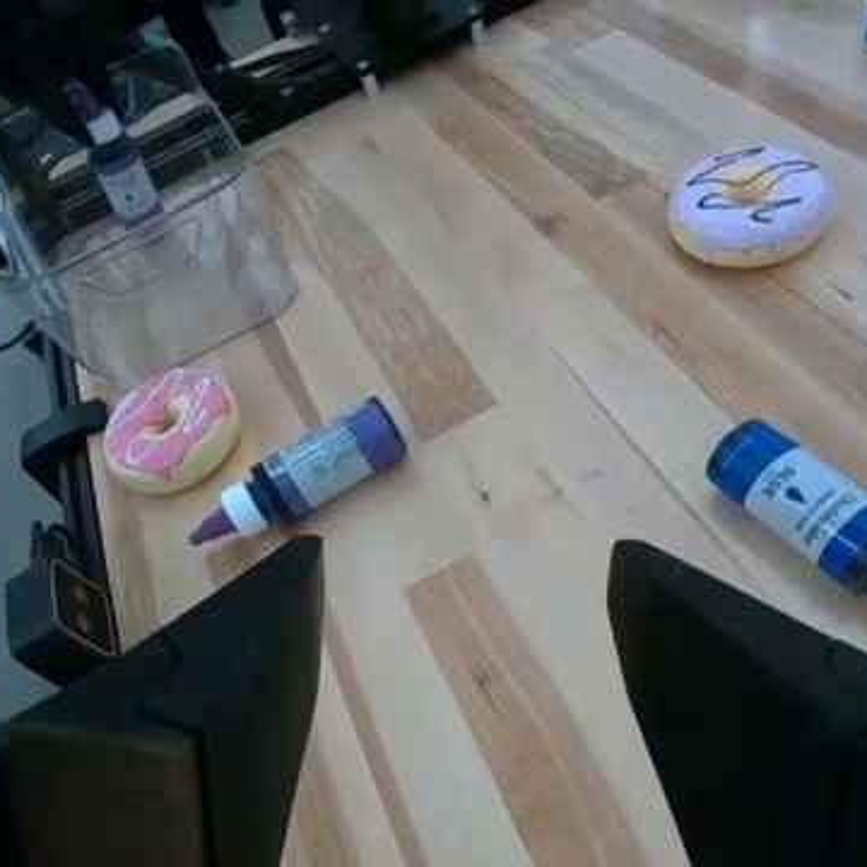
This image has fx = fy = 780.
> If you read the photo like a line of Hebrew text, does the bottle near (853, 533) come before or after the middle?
before
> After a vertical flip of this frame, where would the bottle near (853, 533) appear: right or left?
right
